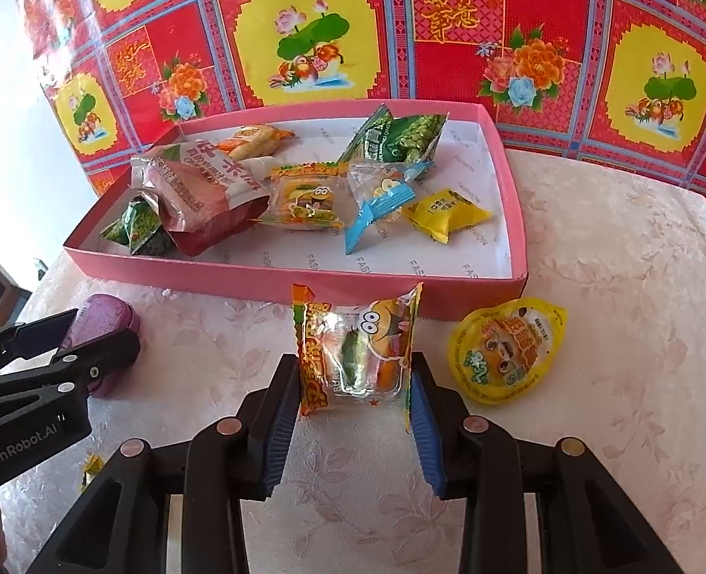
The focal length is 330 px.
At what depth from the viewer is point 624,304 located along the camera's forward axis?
131 millimetres

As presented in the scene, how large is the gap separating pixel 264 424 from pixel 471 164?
20.8 cm

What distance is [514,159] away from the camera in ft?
0.717

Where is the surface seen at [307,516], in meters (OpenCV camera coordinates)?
(-0.016, 0.082, 0.097)

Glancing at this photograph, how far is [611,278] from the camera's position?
0.143 metres

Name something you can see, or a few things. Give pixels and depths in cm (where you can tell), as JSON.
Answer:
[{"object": "yellow jelly cup", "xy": [507, 353], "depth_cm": 11.0}, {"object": "clear burger-gummy packet", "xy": [359, 353]}, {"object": "pale floral tablecloth", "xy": [623, 294], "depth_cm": 13.6}]

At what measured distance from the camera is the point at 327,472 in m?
0.107

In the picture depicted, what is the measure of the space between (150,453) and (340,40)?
262 millimetres

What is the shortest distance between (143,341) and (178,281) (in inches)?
1.54

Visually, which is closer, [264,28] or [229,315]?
[229,315]

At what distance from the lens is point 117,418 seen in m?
0.124

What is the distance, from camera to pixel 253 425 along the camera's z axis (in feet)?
0.253

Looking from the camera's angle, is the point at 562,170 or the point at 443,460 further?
the point at 562,170

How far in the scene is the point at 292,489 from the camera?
10.4 cm

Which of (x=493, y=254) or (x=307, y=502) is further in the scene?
(x=493, y=254)

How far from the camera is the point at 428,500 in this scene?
0.097 m

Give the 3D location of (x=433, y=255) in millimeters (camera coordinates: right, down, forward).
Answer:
(40, -16, 164)

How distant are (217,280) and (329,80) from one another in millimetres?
181
